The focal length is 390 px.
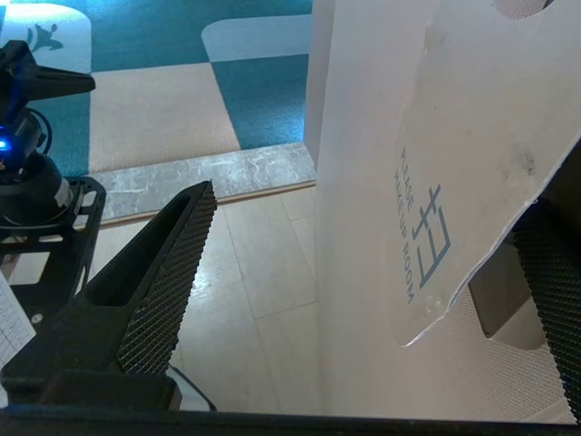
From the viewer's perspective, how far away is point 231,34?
7.822 feet

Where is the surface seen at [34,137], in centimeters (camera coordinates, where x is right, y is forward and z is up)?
(-32.2, 52.4, 10.2)

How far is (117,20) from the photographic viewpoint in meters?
2.46

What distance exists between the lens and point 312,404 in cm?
94.7

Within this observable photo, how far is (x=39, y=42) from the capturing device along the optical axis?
2223 mm

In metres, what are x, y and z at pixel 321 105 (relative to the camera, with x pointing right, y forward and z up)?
(0.099, 1.249, 0.362)

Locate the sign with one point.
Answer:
(482, 121)

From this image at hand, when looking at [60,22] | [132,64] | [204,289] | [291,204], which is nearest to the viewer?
[204,289]

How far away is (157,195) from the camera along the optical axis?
1.39 meters

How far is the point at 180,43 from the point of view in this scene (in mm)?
2279

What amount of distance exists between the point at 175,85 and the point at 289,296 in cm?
130.5

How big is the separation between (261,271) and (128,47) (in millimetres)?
1686

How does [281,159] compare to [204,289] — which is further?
[281,159]

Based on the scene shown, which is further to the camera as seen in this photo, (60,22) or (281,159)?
(60,22)

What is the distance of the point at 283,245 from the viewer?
1.28 metres

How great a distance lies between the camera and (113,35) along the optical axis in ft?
7.58

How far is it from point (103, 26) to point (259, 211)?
1796mm

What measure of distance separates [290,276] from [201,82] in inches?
48.42
